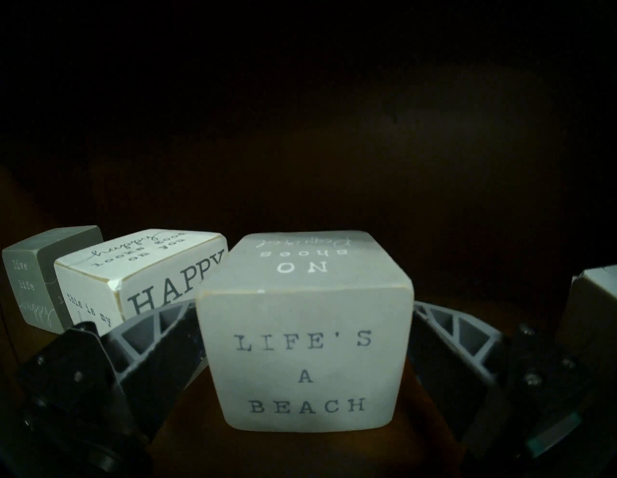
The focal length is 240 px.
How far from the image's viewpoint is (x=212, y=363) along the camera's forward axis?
0.266 feet

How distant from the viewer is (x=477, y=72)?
181mm

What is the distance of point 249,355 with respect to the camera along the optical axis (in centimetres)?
7.9

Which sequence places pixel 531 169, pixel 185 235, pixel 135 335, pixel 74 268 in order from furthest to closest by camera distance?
pixel 531 169, pixel 185 235, pixel 74 268, pixel 135 335

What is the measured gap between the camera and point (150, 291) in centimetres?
10.2

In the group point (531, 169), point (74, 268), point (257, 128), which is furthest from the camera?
point (257, 128)

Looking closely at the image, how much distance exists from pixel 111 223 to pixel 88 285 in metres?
0.490

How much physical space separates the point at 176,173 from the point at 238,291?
34.7cm

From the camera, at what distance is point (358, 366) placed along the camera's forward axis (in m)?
0.083

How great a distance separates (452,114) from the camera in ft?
0.659

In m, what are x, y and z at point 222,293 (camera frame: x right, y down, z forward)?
(-0.026, 0.019, 0.074)

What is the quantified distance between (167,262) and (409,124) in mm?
235

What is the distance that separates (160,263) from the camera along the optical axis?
10.7cm

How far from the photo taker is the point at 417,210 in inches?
9.24

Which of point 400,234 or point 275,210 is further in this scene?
point 275,210

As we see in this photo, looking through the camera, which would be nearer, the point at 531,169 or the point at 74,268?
the point at 74,268

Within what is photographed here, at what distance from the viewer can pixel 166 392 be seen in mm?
66

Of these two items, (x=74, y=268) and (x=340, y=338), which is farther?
(x=74, y=268)

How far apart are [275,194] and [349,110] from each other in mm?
127

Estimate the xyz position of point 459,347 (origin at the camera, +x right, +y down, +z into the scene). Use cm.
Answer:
(4.5, 3.3, 6.2)

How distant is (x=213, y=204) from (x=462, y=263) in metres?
0.322

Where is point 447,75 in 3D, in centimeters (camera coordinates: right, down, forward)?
(13.5, -15.1, 19.3)

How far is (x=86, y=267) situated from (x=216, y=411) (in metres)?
0.097
